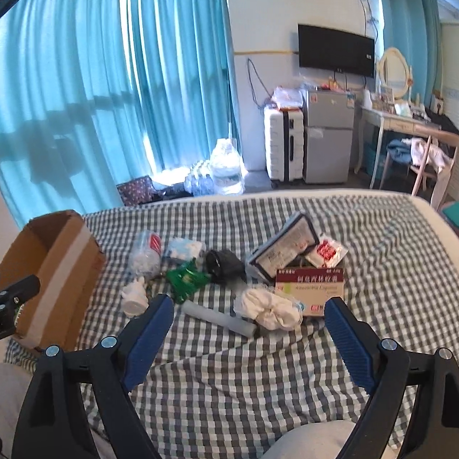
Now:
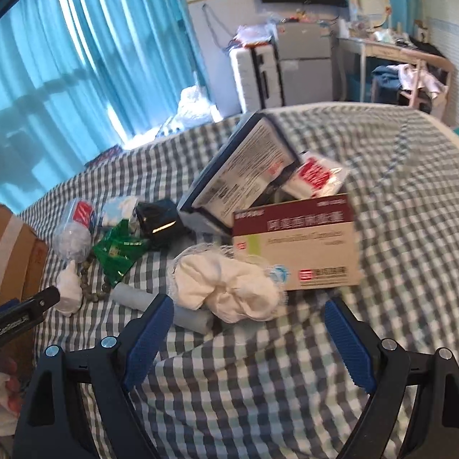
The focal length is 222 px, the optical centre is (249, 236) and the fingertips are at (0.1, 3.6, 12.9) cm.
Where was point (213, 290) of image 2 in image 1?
[263, 310]
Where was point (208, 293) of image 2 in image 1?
[260, 312]
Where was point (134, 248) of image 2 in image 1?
[201, 279]
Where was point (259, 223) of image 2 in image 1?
[292, 277]
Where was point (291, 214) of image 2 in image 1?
[310, 275]
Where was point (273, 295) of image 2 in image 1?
[297, 315]
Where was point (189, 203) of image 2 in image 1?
[253, 260]
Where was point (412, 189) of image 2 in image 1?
[389, 264]
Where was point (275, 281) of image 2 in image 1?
[298, 309]
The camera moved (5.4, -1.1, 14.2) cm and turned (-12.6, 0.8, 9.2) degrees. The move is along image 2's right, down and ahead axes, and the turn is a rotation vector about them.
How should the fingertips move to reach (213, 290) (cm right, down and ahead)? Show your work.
Match in image 1: (263, 310)
Lens distortion: small
With the camera's turn undone = (263, 310) rotated by (12.6, -0.8, -9.2) degrees = (267, 256)
Shift in x = 267 - 213 = 54 px
Pixels from centre = 267 - 249 = 18 px
Depth = (focal length * move right - pixels from centre * move ahead) / shift = (222 * 5.4 - 18 * 14.2) / 54 = (1198.8 - 255.6) / 54 = 943.2 / 54 = 17.5 cm
Right of the camera ≈ -2.9 cm
Down from the camera ≈ 4.4 cm
From the fingertips = (right, down, depth) - fingertips = (-2.9, 4.4, 17.5) - (0.1, 3.6, 12.9) = (-3.0, 0.8, 4.6) cm
Would the fingertips close on that exact spot? no
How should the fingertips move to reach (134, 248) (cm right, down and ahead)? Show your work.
Match in image 1: (201, 279)
Lens distortion: too large to triangulate
Estimated depth ≈ 23.6 cm
Right of the camera ≈ -13.5 cm
Down from the camera ≈ 1.3 cm
From the fingertips = (right, down, depth) - fingertips = (-13.5, 1.3, 23.6) - (0.1, 3.6, 12.9) = (-13.6, -2.3, 10.7) cm
Would the fingertips close on that exact spot? no
